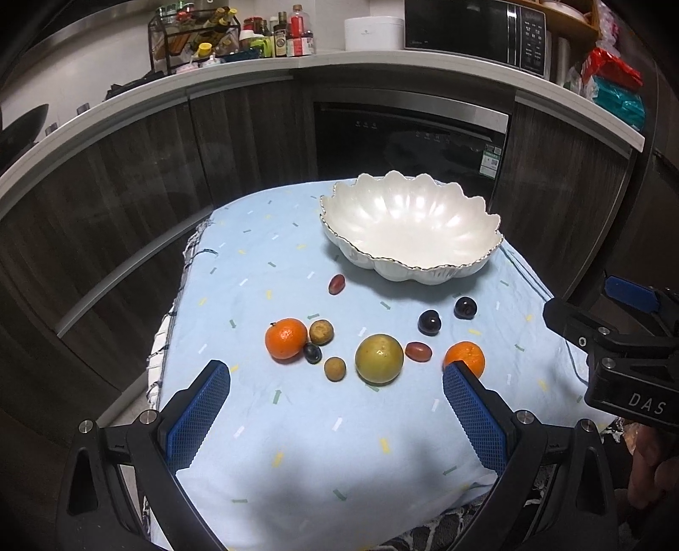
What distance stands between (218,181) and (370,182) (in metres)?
0.439

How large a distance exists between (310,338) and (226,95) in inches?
25.65

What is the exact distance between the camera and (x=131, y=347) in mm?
571

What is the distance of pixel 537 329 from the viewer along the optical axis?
0.263 meters

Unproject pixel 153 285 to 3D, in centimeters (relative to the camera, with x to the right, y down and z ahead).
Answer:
(-49.5, -1.0, 58.0)

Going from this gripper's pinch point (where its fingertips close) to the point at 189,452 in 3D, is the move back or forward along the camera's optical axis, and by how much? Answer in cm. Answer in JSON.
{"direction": "back", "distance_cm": 6.6}

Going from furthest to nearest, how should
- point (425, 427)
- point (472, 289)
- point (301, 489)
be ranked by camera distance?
point (472, 289) > point (425, 427) > point (301, 489)

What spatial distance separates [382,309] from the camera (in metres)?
0.315

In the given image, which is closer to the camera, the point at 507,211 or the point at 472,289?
the point at 472,289

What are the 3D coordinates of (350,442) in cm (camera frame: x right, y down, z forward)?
(1.4, 13.9, 20.3)

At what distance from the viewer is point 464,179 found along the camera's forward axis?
1.829 feet

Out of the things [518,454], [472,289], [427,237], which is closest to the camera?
[518,454]

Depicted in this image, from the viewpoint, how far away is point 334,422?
218 mm

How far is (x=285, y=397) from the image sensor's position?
23.6 cm

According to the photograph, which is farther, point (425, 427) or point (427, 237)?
point (427, 237)

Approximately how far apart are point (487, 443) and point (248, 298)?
319 millimetres

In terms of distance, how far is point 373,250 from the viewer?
387mm

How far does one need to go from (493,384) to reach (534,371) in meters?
0.064

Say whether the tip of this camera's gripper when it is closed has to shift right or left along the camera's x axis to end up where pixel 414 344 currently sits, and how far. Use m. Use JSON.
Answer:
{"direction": "right", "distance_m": 0.084}

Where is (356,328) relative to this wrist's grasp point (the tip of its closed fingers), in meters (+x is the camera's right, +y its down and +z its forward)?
(0.025, 0.011, 0.165)

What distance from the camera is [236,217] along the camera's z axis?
48.2 centimetres

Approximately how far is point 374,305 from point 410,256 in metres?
0.108

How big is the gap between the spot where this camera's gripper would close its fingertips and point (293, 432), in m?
0.133

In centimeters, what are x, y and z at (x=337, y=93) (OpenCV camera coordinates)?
(0.8, -57.9, 60.4)

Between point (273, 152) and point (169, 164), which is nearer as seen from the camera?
point (169, 164)

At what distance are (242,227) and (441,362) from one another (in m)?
0.402

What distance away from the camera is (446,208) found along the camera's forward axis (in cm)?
42.3
